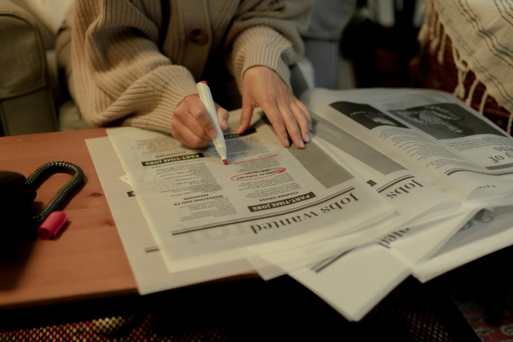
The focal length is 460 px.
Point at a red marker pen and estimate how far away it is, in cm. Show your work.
Pixel: (214, 118)
Endpoints: (202, 80), (225, 163)
Span in pixels = sqrt((225 - 202)^2 + (163 - 80)^2) = 86 px
Physical span: about 12.0 cm
Depth = focal length * physical span / span in pixels = 460 * 12.0 / 86 = 64.2 cm
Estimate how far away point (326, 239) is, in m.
0.49
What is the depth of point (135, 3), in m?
0.73
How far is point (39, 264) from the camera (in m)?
0.46
